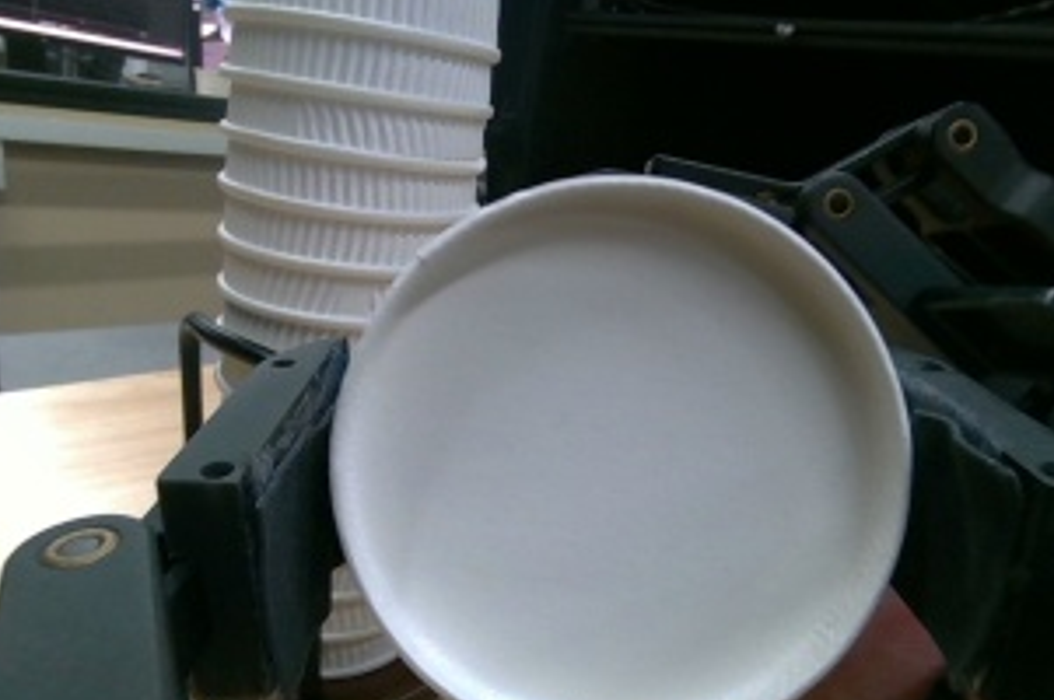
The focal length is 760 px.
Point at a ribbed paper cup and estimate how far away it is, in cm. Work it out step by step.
Position in the image: (323, 47)
Edges: (236, 32), (488, 74)
Size in pixels = sqrt((488 - 236)^2 + (74 - 32)^2) = 255 px
True size: about 6.8 cm
Depth = focal length * true size / size in pixels = 760 * 6.8 / 255 = 20.3 cm
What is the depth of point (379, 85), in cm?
19.4
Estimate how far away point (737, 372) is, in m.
0.09
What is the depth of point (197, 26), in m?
1.78
